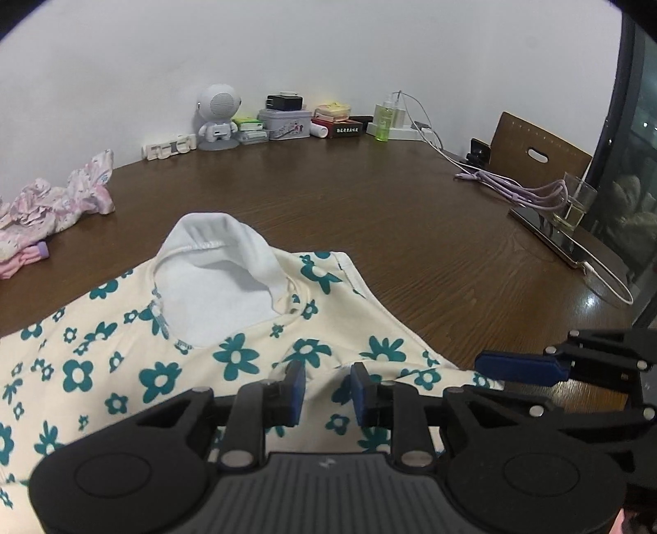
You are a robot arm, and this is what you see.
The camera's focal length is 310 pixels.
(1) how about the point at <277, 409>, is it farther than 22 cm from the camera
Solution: No
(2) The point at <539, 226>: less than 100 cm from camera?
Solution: Yes
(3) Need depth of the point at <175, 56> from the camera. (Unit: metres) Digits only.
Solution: 0.382
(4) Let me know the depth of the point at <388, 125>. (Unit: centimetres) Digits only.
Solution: 66.0
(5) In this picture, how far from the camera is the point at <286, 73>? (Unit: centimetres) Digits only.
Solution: 55.2
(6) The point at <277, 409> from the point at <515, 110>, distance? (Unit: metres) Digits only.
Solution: 1.391
